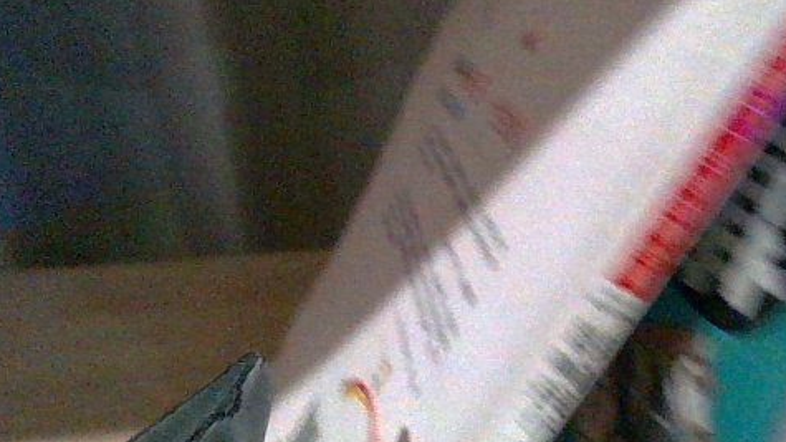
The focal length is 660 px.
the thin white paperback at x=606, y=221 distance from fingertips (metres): 0.03
